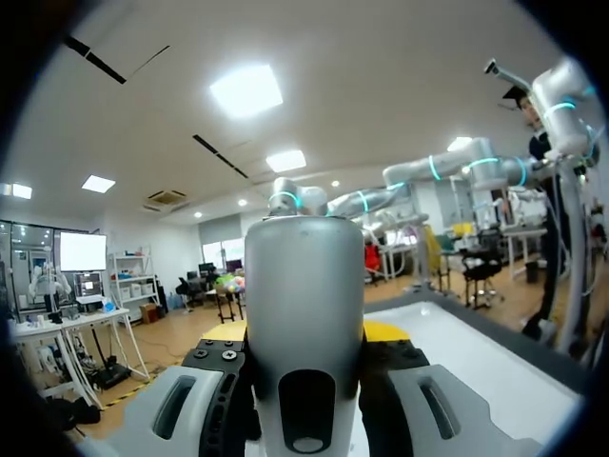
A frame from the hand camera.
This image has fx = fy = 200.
the spot at pixel <451, 293>/the probe at <304, 305> farther from lens:
The spot at pixel <451, 293>
distance camera to the spot at pixel <402, 217>:
1.92 meters
distance camera to the spot at pixel <200, 147>:
2.25 meters
the spot at pixel <171, 332> observed depth:
2.50 meters
the spot at pixel <233, 290>-the spot at pixel <225, 249> closer to camera:
The spot at pixel <233, 290>
the spot at pixel <262, 202> observed depth:
5.01 meters
